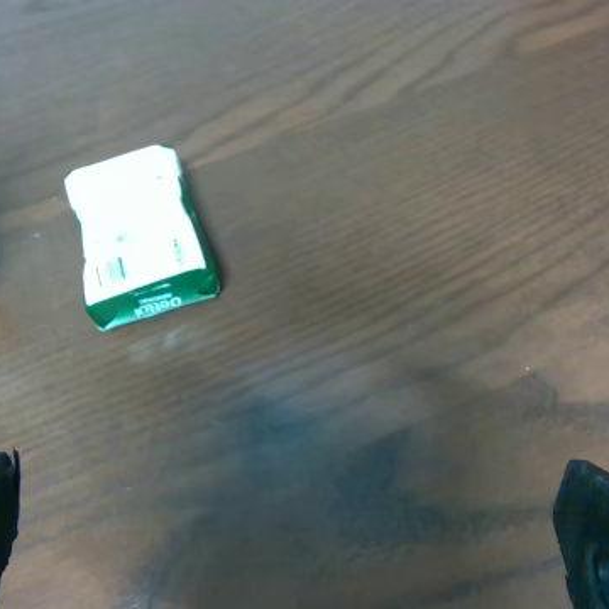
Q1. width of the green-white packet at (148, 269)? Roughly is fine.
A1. 5 centimeters

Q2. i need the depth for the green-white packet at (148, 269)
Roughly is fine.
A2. 23 centimeters

